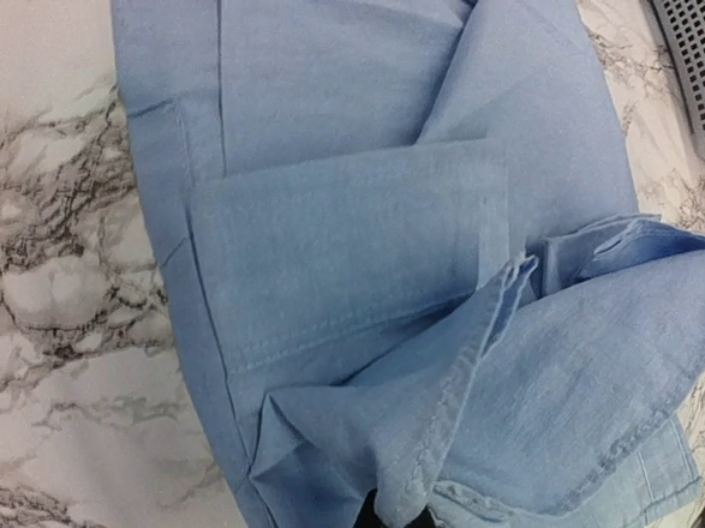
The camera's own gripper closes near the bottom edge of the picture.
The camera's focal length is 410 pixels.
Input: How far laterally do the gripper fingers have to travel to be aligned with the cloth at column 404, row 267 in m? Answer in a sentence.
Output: Laterally, the cloth at column 404, row 267 lies away from the gripper tips by 0.003 m to the right.
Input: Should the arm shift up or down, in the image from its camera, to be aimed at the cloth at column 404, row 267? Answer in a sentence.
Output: In the camera picture, the jaws need to travel toward the cloth at column 404, row 267 by going up.
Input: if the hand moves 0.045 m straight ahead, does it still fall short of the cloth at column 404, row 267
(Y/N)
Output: Y.
